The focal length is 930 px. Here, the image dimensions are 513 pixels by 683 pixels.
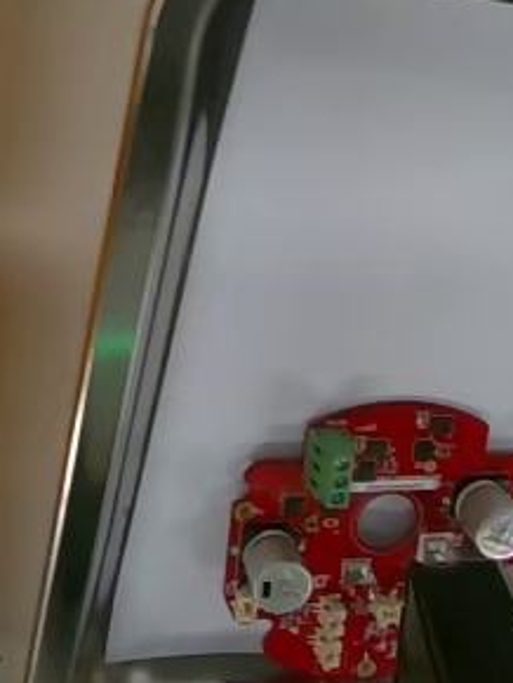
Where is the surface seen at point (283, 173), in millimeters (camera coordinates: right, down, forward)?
(7, -40, 220)

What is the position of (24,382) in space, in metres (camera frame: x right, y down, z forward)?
(-0.060, 0.010, 0.241)

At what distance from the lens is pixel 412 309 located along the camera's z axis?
25.0 centimetres

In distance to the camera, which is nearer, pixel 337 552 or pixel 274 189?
pixel 274 189

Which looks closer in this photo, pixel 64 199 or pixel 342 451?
pixel 64 199

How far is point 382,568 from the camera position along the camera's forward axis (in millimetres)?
287

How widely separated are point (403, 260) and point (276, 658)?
0.128m

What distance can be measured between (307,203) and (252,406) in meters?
0.060

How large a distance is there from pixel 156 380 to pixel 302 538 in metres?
0.067

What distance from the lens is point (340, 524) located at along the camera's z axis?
277mm

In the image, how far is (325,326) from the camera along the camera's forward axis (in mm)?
247

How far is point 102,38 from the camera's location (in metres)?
0.196

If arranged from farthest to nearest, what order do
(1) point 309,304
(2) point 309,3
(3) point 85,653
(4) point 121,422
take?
(3) point 85,653
(1) point 309,304
(4) point 121,422
(2) point 309,3

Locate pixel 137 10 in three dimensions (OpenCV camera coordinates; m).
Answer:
(-0.026, -0.073, 0.195)

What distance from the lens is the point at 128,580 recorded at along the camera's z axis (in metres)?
0.279

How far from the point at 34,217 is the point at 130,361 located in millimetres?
42

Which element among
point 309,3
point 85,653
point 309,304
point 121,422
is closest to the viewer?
point 309,3

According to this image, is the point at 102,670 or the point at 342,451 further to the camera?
the point at 102,670

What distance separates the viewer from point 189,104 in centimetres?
18.0

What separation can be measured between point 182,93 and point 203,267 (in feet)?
0.197

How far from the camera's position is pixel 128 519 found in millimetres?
265

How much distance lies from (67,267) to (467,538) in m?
0.145

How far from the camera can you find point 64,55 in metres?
0.197
